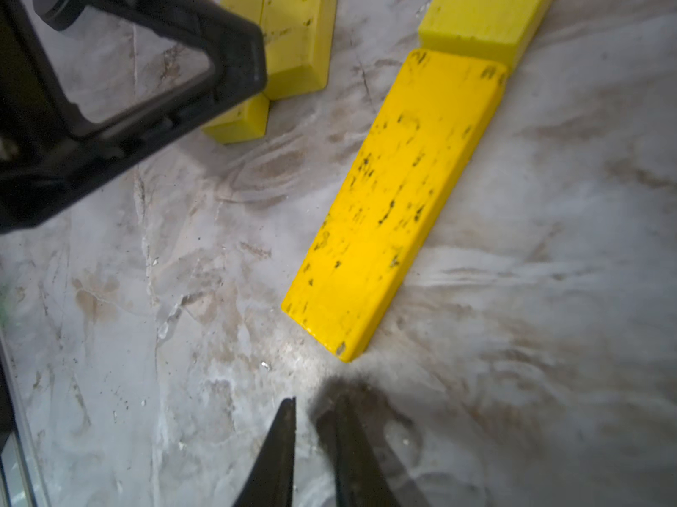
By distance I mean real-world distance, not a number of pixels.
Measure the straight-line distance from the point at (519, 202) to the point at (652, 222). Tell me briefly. 2.7 cm or so.
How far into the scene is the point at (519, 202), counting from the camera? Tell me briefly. Roughly 8.7 cm.
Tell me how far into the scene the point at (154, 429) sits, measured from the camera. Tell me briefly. Close to 13.3 cm.
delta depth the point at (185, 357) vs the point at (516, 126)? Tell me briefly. It's 4.1 cm deeper.
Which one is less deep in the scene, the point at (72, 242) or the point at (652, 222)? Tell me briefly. The point at (652, 222) is nearer.
